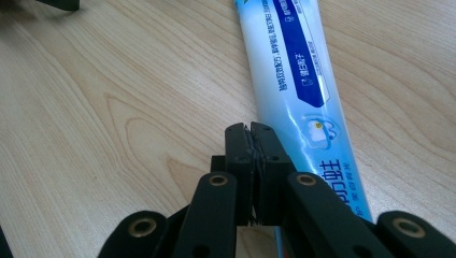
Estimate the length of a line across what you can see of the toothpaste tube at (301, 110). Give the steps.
Actual size ≈ 3.6 cm
Edges: (260, 121), (339, 101)
Size in pixels = √((339 − 260)² + (121 − 101)²) = 81 px
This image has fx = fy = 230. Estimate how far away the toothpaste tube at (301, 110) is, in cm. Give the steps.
Depth = focal length × actual size ÷ size in pixels = 230 × 3.6 ÷ 81 = 10.2 cm
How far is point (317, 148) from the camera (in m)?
0.098
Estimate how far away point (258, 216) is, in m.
0.077
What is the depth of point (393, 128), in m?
0.122
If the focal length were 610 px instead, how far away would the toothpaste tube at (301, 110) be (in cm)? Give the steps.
Depth = focal length × actual size ÷ size in pixels = 610 × 3.6 ÷ 81 = 27.1 cm
